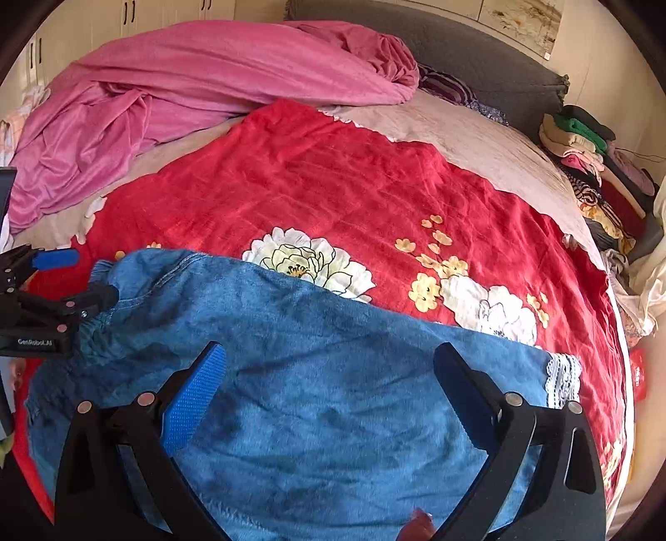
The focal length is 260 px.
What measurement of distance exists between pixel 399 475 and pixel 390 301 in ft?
0.443

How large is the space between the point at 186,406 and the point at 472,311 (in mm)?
230

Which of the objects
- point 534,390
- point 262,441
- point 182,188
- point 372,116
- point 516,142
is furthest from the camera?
point 516,142

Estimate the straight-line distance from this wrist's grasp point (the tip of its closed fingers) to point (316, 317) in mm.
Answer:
46

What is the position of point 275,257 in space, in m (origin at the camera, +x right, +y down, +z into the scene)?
(-0.046, -0.013, 0.211)

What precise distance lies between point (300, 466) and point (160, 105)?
0.577 m

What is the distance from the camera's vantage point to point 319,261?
8.42 inches

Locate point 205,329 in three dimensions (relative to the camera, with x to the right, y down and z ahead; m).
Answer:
(-0.082, 0.037, 0.151)

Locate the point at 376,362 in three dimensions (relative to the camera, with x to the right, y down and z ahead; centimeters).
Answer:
(3.1, 6.0, 16.3)

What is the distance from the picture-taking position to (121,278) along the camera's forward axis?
15.9 centimetres

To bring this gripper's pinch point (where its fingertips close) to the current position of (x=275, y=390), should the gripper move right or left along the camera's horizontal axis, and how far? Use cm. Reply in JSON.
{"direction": "left", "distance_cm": 3.5}

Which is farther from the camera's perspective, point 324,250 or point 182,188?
point 182,188

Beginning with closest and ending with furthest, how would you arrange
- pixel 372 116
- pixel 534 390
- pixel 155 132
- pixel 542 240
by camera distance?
pixel 534 390 < pixel 542 240 < pixel 155 132 < pixel 372 116

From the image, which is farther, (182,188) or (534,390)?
(182,188)

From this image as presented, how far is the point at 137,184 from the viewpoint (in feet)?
0.797

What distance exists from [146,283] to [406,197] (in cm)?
30.7

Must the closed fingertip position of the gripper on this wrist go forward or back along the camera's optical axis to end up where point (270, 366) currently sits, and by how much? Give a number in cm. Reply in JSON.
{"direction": "forward", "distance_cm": 2.3}

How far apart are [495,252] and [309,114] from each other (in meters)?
0.398

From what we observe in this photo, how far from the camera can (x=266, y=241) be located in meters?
0.218

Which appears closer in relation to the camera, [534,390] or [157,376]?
[157,376]

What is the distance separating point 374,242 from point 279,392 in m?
0.166

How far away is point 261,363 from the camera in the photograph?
15.2 centimetres

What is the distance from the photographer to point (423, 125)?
0.609m

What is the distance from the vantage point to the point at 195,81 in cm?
33.6

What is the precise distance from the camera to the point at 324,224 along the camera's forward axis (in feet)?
0.843

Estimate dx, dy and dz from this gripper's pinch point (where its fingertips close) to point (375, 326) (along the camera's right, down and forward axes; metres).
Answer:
(0.030, 0.000, 0.044)

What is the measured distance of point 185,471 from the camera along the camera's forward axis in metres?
0.100
